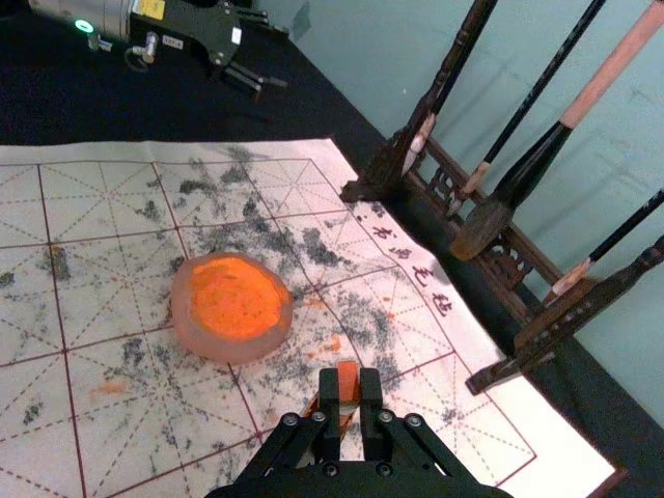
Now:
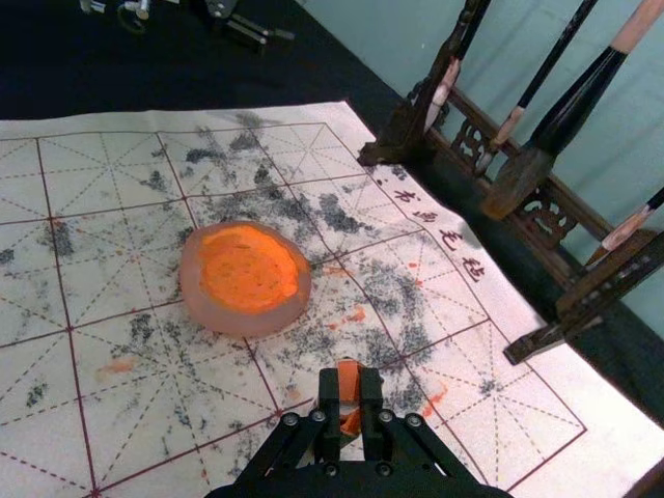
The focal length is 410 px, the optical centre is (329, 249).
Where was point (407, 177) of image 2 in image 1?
[385, 215]
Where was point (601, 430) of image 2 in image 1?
[549, 456]
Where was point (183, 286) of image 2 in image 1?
[173, 313]
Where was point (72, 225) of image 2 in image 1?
[69, 251]
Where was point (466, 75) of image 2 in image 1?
[441, 126]
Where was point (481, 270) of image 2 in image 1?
[449, 305]
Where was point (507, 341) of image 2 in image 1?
[469, 373]
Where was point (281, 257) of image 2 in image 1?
[265, 288]
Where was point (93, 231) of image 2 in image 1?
[90, 258]
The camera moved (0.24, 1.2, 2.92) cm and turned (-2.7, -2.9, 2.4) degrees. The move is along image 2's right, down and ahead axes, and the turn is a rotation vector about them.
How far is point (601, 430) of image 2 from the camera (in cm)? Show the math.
Match in image 1: (549, 456)
Lens distortion: small
Without the rotation = (549, 456) rotated by (2.7, 2.9, -2.4) degrees = (579, 428)
Disparity in x = 579 - 601 = -22 px
Pixels from centre = 579 - 329 = 250 px
Depth = (focal length * move right - pixels from centre * move ahead) / disparity = (410 * 0.24 - 250 * 2.92) / (-22) = (98.4 - 730) / (-22) = -631.6 / (-22) = 28.7 cm
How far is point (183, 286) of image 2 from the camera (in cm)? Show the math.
Match in image 1: (173, 313)
Lens distortion: small
Without the rotation = (173, 313) rotated by (2.7, 2.9, -2.4) degrees = (200, 298)
Disparity in x = 200 - 183 = 17 px
Pixels from centre = 200 - 329 = -129 px
Depth = (focal length * move right - pixels from centre * move ahead) / disparity = (410 * 0.24 - (-129) * 2.92) / 17 = (98.4 - (-376.68)) / 17 = 475.08 / 17 = 27.9 cm
